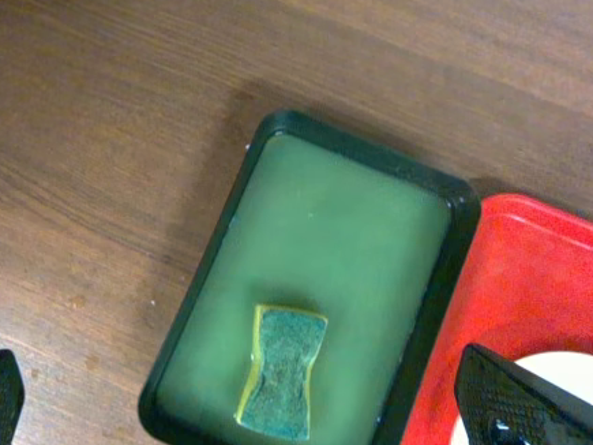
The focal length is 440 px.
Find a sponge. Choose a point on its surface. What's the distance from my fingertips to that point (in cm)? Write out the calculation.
Where the fingertips would meet: pixel (237, 371), depth ~ 9.5 cm
Sponge: pixel (273, 412), depth ~ 32.9 cm
Ahead = object depth - fingertip depth = 32.9 - 9.5 = 23.4 cm
Right of the fingertips ~ 2.4 cm
Down from the fingertips ~ 11.4 cm
Straight-line distance = sqrt(ahead**2 + right**2 + down**2) = sqrt(23.4**2 + 2.4**2 + 11.4**2) = 26.1 cm
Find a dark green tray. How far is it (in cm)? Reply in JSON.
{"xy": [285, 123], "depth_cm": 38.0}
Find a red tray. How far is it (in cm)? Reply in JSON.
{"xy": [566, 288], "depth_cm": 37.4}
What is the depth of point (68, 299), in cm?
37.1
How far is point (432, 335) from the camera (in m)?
0.340
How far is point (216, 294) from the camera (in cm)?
36.7
